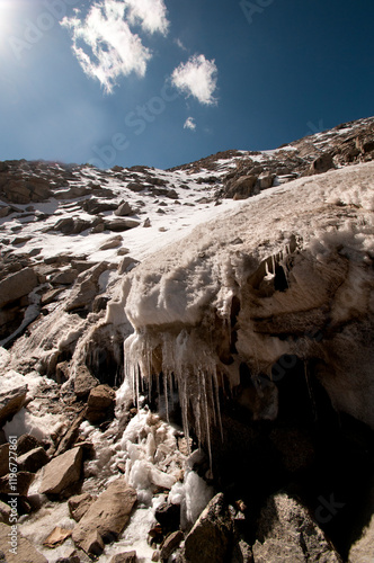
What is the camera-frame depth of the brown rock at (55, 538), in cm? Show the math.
Edge pixels: (47, 548), (67, 528)
True span across the line of sight: about 30.6 cm
Apparent span = sqrt((67 - 47)^2 + (548 - 528)^2) = 28 px
Focal length: about 240 px
Distance from the camera = focal length * true span / apparent span = 240 * 30.6 / 28 = 262.3 cm
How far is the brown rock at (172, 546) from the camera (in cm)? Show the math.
Edge pixels: (181, 531), (160, 558)
True span across the line of sight: about 35.6 cm
Apparent span = sqrt((181 - 160)^2 + (558 - 531)^2) = 34 px
Distance from the camera = focal length * true span / apparent span = 240 * 35.6 / 34 = 251.3 cm
